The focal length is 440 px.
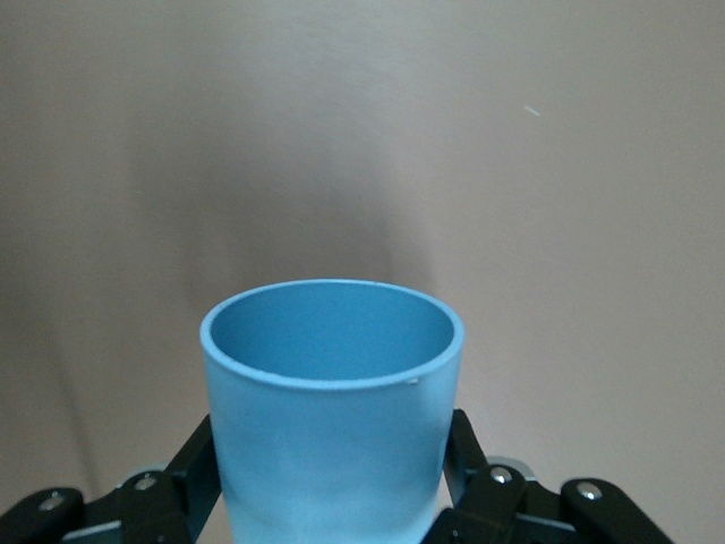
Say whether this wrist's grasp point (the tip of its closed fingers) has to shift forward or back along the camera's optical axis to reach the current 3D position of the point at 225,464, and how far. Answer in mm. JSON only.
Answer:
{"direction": "back", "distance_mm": 43}

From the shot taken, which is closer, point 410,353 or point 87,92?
point 410,353

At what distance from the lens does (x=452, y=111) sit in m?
0.216

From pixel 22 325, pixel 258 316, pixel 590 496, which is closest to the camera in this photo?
pixel 590 496

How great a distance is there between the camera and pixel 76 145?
0.704 feet

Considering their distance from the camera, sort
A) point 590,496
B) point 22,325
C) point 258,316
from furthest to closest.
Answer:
point 22,325
point 258,316
point 590,496

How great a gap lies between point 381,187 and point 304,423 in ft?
0.459

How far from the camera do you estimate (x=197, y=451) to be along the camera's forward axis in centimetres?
13.1

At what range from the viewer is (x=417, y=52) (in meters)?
0.216

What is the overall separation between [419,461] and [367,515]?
0.019m

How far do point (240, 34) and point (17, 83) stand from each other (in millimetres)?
112

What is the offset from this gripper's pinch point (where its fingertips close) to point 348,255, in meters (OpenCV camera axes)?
(0.003, -0.069, 0.050)

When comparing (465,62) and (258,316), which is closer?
(258,316)

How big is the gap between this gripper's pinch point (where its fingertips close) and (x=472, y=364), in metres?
0.081

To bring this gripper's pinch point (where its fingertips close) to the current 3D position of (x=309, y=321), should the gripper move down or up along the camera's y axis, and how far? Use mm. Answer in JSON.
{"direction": "up", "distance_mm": 42}

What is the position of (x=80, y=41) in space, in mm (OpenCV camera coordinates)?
(-143, -117, 218)

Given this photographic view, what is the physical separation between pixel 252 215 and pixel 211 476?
0.120m

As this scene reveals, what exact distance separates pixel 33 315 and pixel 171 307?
67 millimetres

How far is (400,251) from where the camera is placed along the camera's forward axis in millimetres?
215

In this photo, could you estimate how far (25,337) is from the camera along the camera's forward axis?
0.689ft

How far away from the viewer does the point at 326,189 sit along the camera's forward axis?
0.214 meters

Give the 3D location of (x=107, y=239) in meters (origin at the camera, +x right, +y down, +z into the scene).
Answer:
(-0.127, -0.017, 0.214)

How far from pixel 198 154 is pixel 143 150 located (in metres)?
0.028

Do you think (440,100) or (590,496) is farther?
(440,100)

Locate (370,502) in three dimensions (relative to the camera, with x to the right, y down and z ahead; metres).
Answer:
(0.001, 0.059, 0.113)

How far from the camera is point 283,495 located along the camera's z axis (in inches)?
4.36

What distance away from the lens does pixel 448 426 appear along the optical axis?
0.134 m
